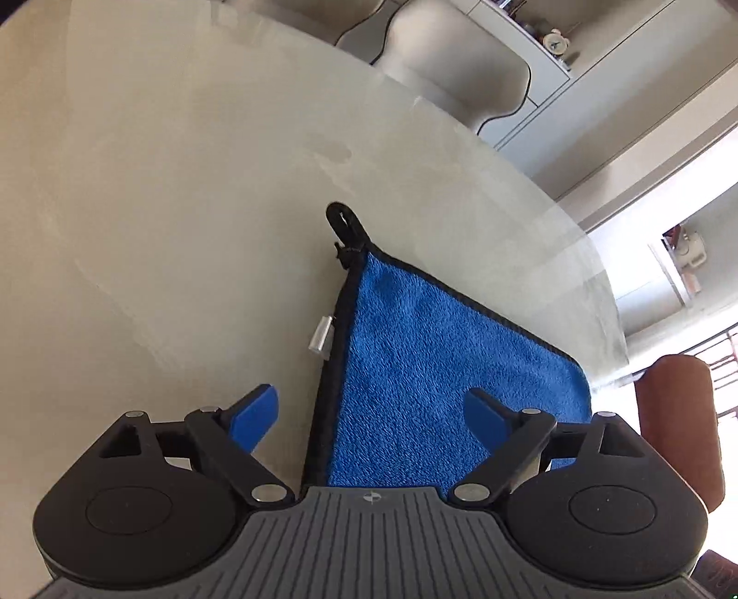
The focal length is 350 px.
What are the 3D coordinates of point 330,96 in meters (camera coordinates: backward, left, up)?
(-0.305, 0.041, 0.222)

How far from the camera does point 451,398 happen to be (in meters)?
0.20

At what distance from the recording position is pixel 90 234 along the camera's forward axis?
139mm

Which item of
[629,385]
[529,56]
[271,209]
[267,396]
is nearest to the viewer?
[267,396]

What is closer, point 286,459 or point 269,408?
point 269,408

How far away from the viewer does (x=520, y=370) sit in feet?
0.81

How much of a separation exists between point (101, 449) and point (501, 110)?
111.1cm

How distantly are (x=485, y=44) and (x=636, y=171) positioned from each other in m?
0.74

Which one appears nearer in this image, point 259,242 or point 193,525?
point 193,525

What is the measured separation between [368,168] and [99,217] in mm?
215

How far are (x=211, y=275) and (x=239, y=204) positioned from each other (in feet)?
0.18

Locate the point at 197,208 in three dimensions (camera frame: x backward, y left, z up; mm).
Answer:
(-181, 102, 61)

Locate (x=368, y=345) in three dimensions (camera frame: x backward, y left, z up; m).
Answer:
(-0.189, 0.001, -0.018)

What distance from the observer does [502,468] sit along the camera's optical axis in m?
0.07

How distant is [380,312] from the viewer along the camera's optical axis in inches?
7.89

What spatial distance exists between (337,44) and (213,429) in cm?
99.6

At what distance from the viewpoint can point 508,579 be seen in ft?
0.12

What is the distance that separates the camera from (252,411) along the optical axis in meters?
0.11

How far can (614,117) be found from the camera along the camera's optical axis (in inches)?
36.12

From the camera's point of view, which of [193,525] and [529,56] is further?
[529,56]

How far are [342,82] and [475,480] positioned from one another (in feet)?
1.33

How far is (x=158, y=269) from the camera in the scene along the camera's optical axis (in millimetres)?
156

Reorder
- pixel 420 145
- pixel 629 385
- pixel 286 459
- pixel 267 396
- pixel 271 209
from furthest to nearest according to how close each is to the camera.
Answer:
pixel 629 385 > pixel 420 145 > pixel 271 209 > pixel 286 459 > pixel 267 396
